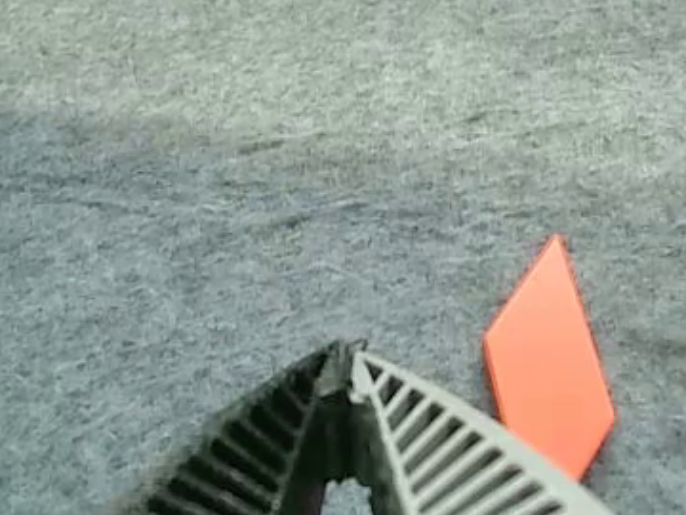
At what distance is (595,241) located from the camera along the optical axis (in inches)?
8.59

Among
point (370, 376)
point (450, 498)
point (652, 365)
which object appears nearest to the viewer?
point (450, 498)

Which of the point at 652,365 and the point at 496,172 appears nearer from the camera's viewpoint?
the point at 652,365

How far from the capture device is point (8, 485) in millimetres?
207

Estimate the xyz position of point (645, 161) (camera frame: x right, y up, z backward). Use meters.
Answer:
(0.081, 0.026, -0.227)

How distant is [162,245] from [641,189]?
0.13 m

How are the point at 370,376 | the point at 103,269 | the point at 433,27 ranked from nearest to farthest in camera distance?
the point at 370,376
the point at 103,269
the point at 433,27

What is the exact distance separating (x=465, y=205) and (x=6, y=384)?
0.405ft

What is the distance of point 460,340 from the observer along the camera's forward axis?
210 millimetres

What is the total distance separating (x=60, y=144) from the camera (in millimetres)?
248

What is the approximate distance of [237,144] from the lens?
24.2 centimetres

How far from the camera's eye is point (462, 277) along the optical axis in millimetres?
218

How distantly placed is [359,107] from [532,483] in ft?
0.54

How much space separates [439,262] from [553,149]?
0.152ft

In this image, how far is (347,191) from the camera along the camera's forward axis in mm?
232

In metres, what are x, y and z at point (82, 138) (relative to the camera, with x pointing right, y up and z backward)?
(-0.073, 0.034, -0.248)

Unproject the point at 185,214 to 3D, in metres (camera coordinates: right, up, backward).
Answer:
(-0.042, 0.012, -0.234)

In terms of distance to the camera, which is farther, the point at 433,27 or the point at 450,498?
the point at 433,27

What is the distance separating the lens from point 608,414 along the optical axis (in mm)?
189

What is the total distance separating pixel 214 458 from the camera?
0.338 feet

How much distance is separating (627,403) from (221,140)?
12.9 centimetres

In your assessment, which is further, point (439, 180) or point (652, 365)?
point (439, 180)

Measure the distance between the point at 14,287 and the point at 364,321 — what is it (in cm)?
9.2
